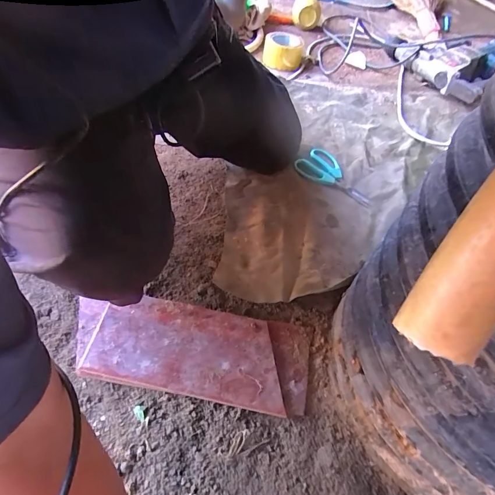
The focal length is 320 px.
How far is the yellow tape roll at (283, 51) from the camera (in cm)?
95.6
